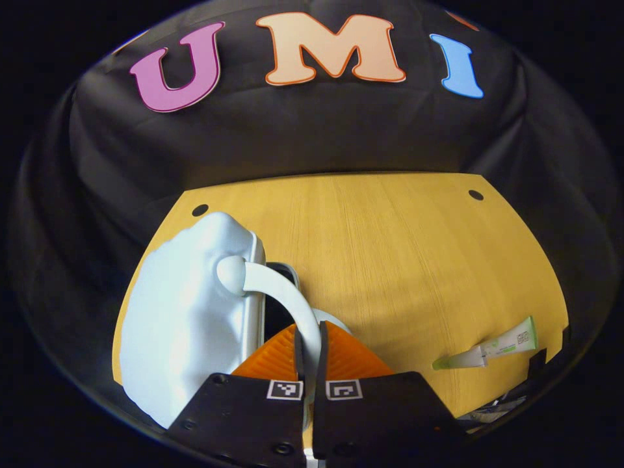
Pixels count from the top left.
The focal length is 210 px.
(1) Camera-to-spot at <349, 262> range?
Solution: 39.2 centimetres
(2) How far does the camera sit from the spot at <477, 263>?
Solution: 34.7 centimetres
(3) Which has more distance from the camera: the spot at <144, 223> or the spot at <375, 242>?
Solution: The spot at <144, 223>
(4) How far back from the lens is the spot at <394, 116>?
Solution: 44.0 centimetres
